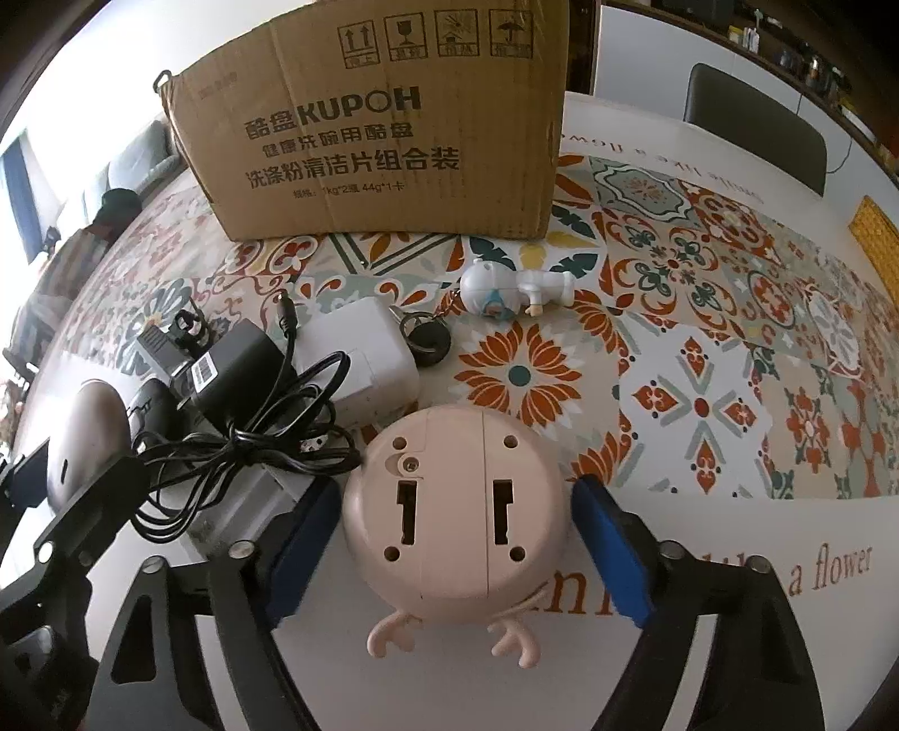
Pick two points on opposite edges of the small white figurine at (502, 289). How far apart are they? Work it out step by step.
Physical size ≈ 5.1 cm
Edge pixels: (459, 283), (573, 301)
Size in the image = sqrt((573 - 459)^2 + (301 - 283)^2) = 115 px
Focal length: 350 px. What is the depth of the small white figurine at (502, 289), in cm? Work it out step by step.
Distance = focal length * physical size / size in the image = 350 * 5.1 / 115 = 15.5 cm
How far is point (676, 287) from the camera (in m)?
0.168
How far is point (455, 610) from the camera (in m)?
0.078
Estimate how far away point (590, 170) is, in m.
0.233
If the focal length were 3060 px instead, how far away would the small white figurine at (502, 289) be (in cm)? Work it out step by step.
Distance = focal length * physical size / size in the image = 3060 * 5.1 / 115 = 135.7 cm
